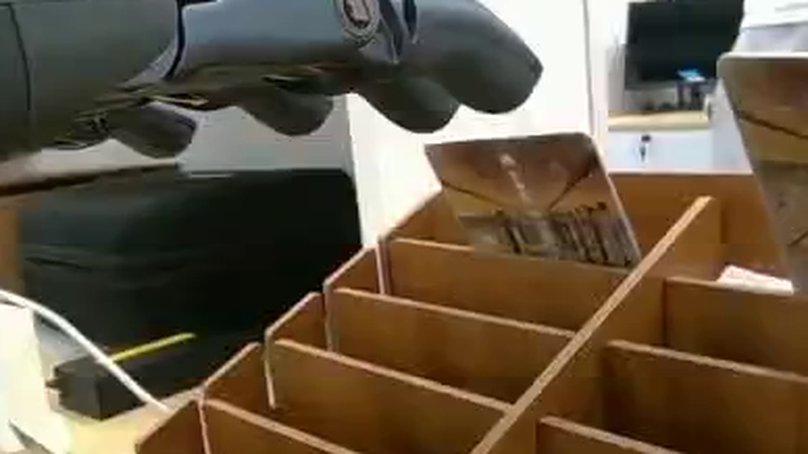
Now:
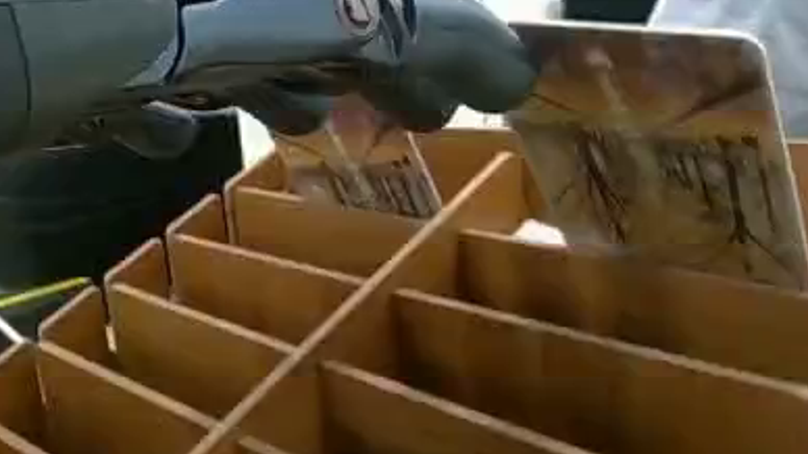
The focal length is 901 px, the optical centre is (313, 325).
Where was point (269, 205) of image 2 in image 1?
[436, 256]
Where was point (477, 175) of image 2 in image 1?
[680, 220]
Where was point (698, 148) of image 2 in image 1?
out of view
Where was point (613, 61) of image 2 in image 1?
out of view
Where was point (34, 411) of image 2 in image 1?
out of view
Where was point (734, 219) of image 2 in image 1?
out of view
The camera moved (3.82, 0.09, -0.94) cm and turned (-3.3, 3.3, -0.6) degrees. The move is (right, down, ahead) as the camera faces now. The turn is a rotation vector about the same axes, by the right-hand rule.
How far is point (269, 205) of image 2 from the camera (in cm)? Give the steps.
Match in image 1: (436, 256)
Lens distortion: small
With the camera's turn undone = (436, 256) rotated by (3.3, -3.3, 0.6) degrees = (385, 205)
Parallax in x = 385 - 269 = 116 px
Pixels from centre = 385 - 313 = 72 px
Depth = (focal length × move right - pixels from centre × move ahead) / parallax = (901 × 3.82 - 72 × (-0.94)) / 116 = (3441.82 - (-67.68)) / 116 = 3509.5 / 116 = 30.3 cm
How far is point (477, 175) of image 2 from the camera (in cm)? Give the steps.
Match in image 1: (680, 220)
Lens distortion: small
With the camera's turn undone = (680, 220) rotated by (3.3, -3.3, 0.6) degrees = (625, 173)
Parallax in x = 625 - 477 = 148 px
Pixels from centre = 625 - 313 = 312 px
Depth = (focal length × move right - pixels from centre × move ahead) / parallax = (901 × 3.82 - 312 × (-0.94)) / 148 = (3441.82 - (-293.28)) / 148 = 3735.1 / 148 = 25.2 cm
